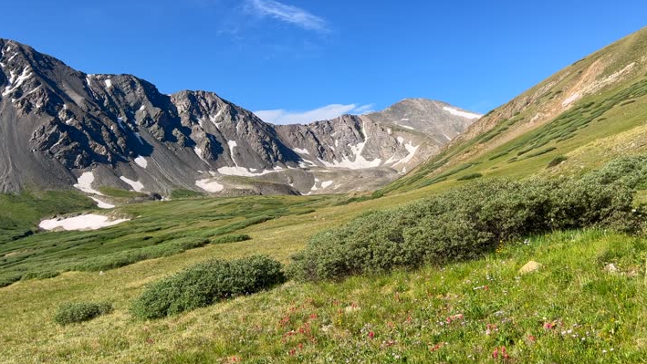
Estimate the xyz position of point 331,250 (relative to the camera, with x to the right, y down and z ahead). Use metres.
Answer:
(0.36, 3.09, 16.93)

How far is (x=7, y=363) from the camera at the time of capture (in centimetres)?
1507

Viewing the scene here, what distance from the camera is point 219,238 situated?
5946 cm

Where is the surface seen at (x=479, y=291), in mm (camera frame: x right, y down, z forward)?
(4146, 2919, 10046)

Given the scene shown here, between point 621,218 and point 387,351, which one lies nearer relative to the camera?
point 387,351

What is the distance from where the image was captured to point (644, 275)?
26.1ft

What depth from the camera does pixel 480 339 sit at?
25.0 ft

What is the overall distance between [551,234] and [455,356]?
7857mm

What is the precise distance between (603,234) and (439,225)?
515 centimetres

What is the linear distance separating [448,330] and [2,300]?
142 ft

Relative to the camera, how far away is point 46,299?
1258 inches

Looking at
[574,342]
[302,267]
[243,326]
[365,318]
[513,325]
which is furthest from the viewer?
[302,267]

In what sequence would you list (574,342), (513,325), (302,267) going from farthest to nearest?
(302,267) > (513,325) > (574,342)

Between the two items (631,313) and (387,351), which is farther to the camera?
(387,351)

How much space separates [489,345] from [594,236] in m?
6.34

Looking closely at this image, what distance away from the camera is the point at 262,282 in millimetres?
19638

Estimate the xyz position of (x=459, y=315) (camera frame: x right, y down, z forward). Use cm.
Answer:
(323, 318, 898)

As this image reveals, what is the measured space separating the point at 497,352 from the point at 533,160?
5824 cm

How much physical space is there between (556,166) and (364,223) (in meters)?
31.6

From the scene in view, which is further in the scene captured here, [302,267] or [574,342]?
[302,267]

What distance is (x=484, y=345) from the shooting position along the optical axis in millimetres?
7386

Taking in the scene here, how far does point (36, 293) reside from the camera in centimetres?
3567

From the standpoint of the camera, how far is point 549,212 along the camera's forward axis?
13531mm
